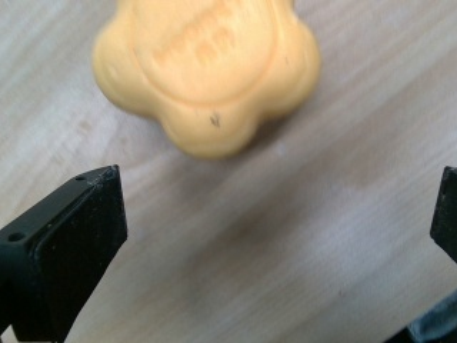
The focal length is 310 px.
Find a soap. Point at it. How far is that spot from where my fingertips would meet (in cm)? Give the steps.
Where the fingertips would meet: pixel (273, 177), depth: about 11.2 cm
Soap: pixel (206, 65), depth: about 8.1 cm
Ahead = object depth - fingertip depth = 8.1 - 11.2 = -3.1 cm
Right of the fingertips: about -2.0 cm
Down from the fingertips: about -3.0 cm
Straight-line distance = sqrt(ahead^2 + right^2 + down^2) = sqrt((-3.1)^2 + (-2.0)^2 + (-3.0)^2) = 4.8 cm
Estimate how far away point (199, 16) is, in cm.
8.0
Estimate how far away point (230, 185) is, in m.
0.118
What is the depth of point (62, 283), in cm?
6.4
